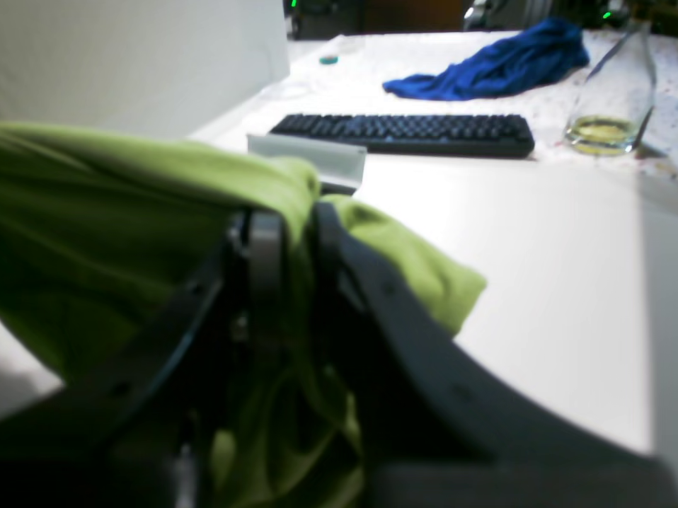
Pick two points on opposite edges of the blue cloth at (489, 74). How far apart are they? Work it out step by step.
Actual span ≈ 36.5 cm
Endpoints: (426, 99), (582, 38)
Span in the image = √((582 − 426)² + (99 − 38)²) = 168 px
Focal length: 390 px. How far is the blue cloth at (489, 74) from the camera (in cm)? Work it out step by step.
Depth = focal length × actual span / span in the image = 390 × 36.5 / 168 = 84.7 cm
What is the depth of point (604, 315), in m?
0.35
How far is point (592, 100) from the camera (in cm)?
57.6
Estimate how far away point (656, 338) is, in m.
0.33
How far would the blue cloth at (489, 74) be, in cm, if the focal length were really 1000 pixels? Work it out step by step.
Depth = focal length × actual span / span in the image = 1000 × 36.5 / 168 = 217.3 cm
